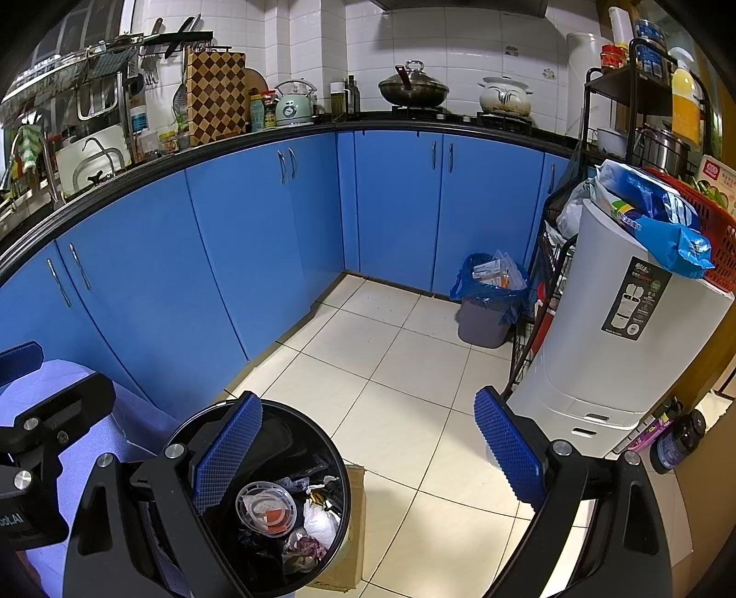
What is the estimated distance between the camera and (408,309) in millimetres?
1250

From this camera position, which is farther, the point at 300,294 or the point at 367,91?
the point at 367,91

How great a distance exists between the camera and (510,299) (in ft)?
2.820

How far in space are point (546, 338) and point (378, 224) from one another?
87.5 centimetres

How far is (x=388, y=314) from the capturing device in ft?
4.028

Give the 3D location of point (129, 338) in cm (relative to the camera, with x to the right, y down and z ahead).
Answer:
(-58.3, 6.2, 50.5)

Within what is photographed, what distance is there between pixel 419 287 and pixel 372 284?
0.245 m

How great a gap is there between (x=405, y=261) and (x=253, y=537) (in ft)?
3.829

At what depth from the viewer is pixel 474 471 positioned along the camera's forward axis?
2.199 ft

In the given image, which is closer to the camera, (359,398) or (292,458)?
(292,458)

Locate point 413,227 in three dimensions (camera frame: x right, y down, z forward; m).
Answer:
(0.191, -0.358, 1.131)

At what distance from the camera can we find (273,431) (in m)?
0.320

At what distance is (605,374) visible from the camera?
0.363 meters

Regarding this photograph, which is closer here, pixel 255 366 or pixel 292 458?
pixel 292 458

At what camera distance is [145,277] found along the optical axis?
0.520m

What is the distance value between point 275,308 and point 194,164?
1.952 feet

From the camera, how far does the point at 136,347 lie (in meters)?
0.531

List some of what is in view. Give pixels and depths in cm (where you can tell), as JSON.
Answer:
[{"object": "black trash bin", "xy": [343, 500], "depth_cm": 20.0}, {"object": "black wire rack", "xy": [542, 295]}, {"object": "red basket", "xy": [717, 244]}, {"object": "blue bag", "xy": [666, 239]}, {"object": "tall white appliance", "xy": [612, 331]}, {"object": "blue liner", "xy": [487, 290], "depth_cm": 88.5}]
